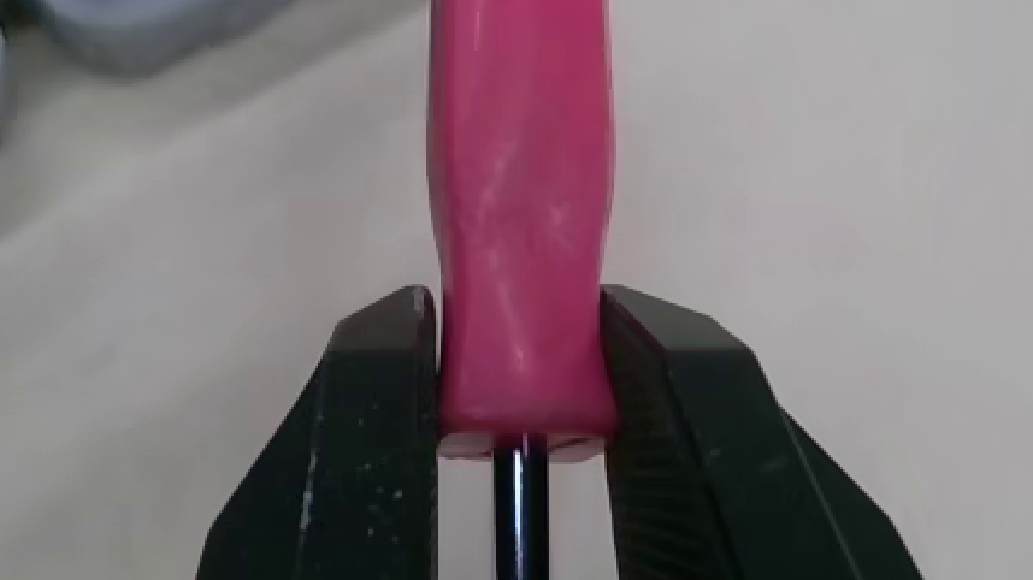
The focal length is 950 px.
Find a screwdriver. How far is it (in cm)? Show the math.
Pixel: (518, 8)
Endpoints: (445, 285), (599, 284)
Size in the image = √((599 - 445)² + (285 - 284)²) = 154 px
Physical size ≈ 1.6 cm
Depth = focal length × physical size / size in the image = 950 × 1.6 / 154 = 9.9 cm
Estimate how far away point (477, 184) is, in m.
0.096
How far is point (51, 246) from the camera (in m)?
0.160
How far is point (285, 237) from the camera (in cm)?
17.1
